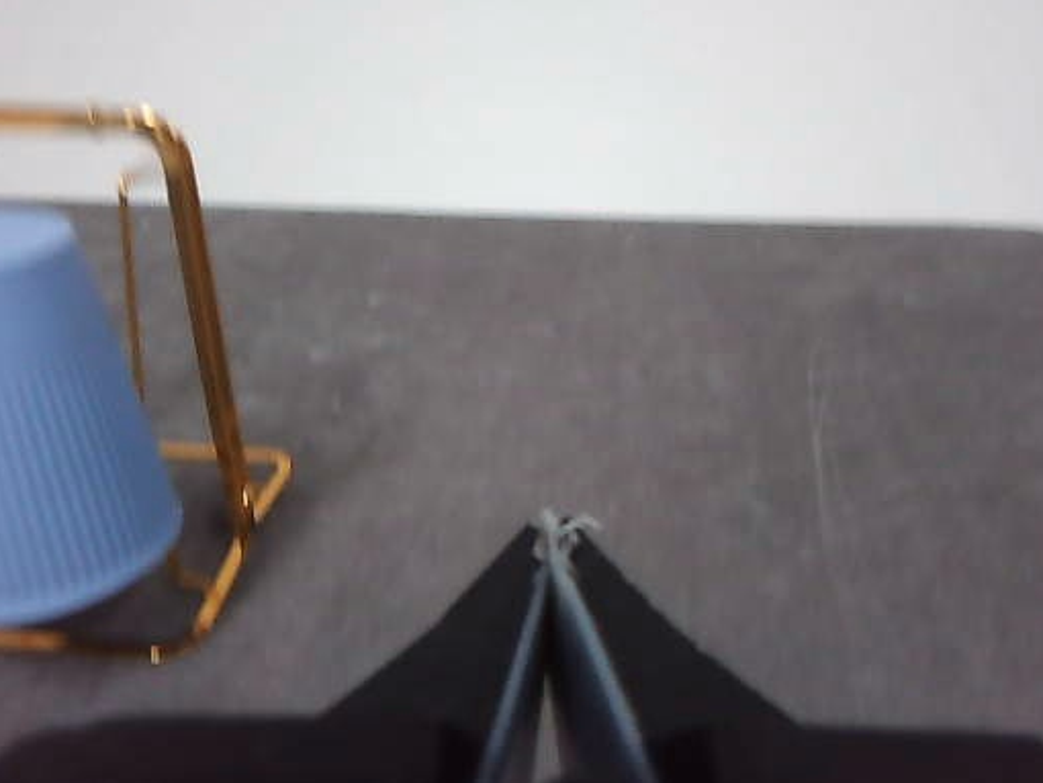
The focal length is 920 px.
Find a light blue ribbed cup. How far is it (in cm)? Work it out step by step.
Position in the image: (37, 503)
Endpoints: (3, 209), (47, 617)
Apparent span = sqrt((47 - 3)^2 + (617 - 209)^2) = 410 px
Actual span: about 12.2 cm
Distance = focal length * actual span / apparent span = 920 * 12.2 / 410 = 27.4 cm
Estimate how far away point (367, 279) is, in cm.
62.6
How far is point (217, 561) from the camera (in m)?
0.361
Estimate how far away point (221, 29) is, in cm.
70.3
